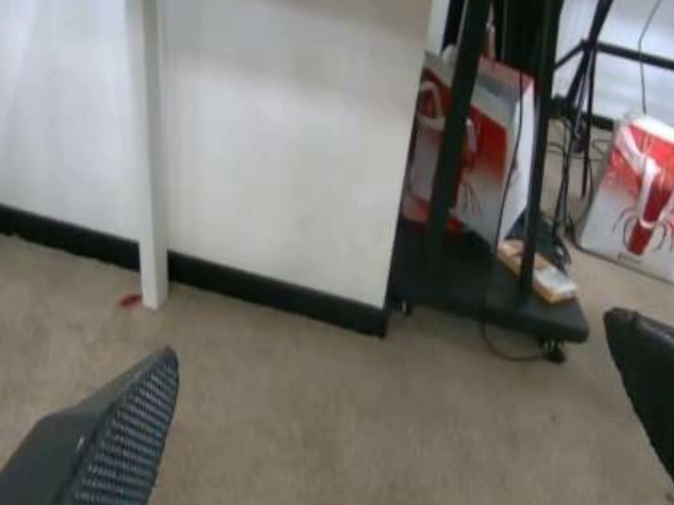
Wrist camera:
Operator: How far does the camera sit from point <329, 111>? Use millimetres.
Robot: 893 millimetres.
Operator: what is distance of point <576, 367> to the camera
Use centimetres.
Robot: 106.4 centimetres.
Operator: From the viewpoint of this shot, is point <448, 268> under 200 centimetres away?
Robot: Yes.
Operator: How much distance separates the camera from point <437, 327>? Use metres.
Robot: 1.078 metres.
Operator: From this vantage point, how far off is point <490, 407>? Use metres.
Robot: 0.915 metres.
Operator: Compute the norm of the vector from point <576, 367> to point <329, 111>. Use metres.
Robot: 0.653 metres.
